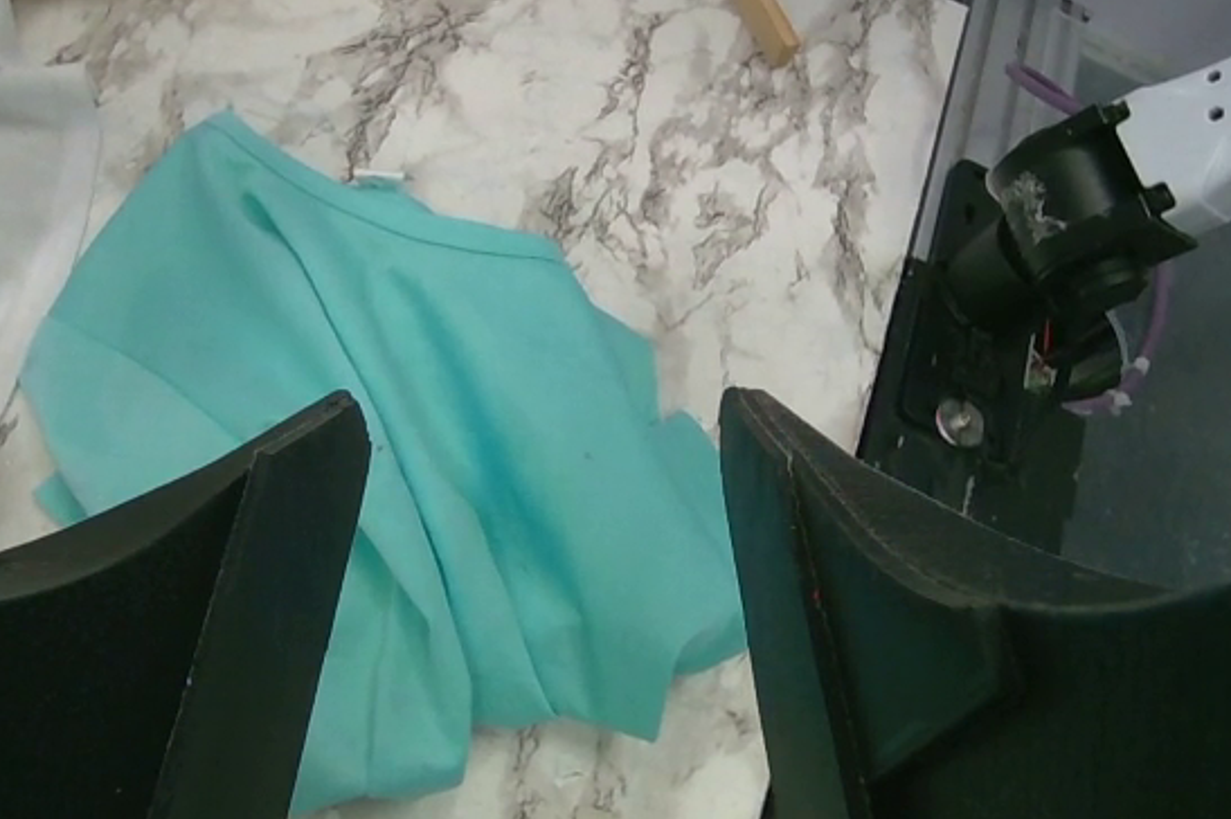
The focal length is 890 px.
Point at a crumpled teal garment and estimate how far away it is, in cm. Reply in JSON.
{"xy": [419, 401], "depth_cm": 39.0}
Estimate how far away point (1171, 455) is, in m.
0.524
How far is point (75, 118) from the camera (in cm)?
45.7
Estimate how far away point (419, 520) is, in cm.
35.5
